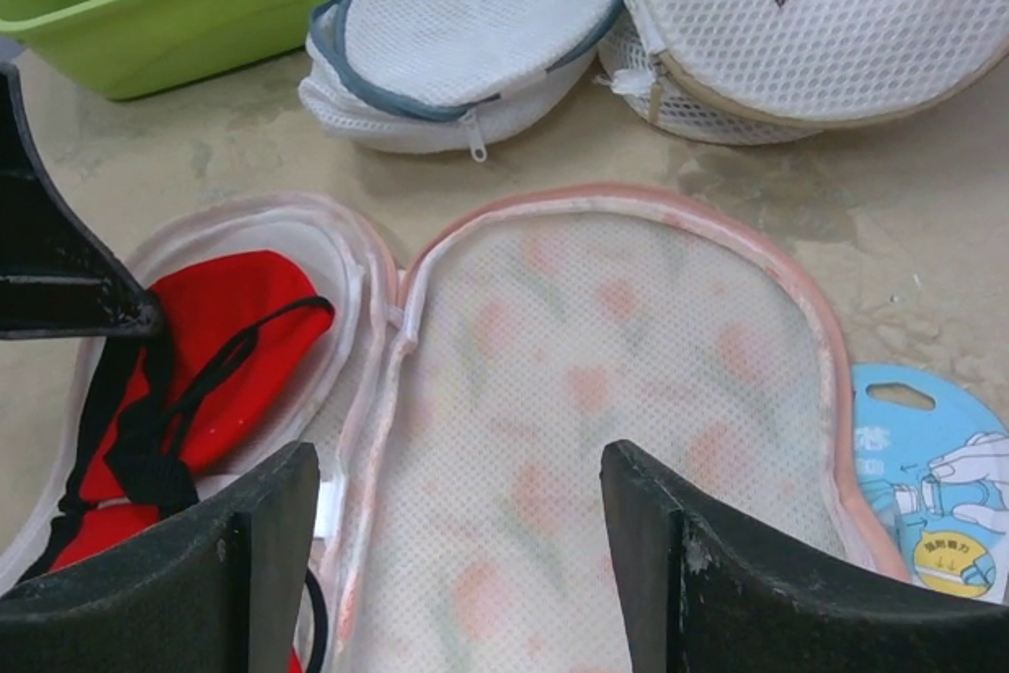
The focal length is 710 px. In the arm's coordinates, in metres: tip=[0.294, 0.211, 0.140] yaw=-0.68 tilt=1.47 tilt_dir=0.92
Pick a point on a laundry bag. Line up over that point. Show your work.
Laundry bag: pixel (805, 51)
Going straight down, the gripper lands at: (562, 608)
Error right in the image ≈ 0.121 m
Error up in the image ≈ 0.184 m
Image right, in the arm's axes = (cos(yaw), sin(yaw)) = (cos(-0.68), sin(-0.68)) = (0.778, -0.629)
Image up, in the arm's axes = (-sin(yaw), cos(yaw)) = (0.629, 0.778)
Move = error right * image right + error up * image up = 0.121 * (0.778, -0.629) + 0.184 * (0.629, 0.778) = (0.210, 0.067) m
Target = tip + move = (0.294, 0.211) + (0.210, 0.067) = (0.504, 0.278) m
Distance to move = sqrt(0.210^2 + 0.067^2) = 0.220 m
Lined up before the move (within 0.02 m)? 0.220 >= 0.02, so no
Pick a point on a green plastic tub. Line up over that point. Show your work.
Green plastic tub: pixel (142, 38)
Going straight down, the gripper lands at: (562, 608)
Error right in the image ≈ -0.228 m
Error up in the image ≈ 0.353 m
Image right, in the arm's axes = (cos(yaw), sin(yaw)) = (cos(-0.68), sin(-0.68)) = (0.778, -0.629)
Image up, in the arm's axes = (-sin(yaw), cos(yaw)) = (0.629, 0.778)
Move = error right * image right + error up * image up = -0.228 * (0.778, -0.629) + 0.353 * (0.629, 0.778) = (0.045, 0.418) m
Target = tip + move = (0.294, 0.211) + (0.045, 0.418) = (0.339, 0.629) m
Distance to move = sqrt(0.045^2 + 0.418^2) = 0.420 m
Lined up before the move (within 0.02 m)? 0.420 >= 0.02, so no
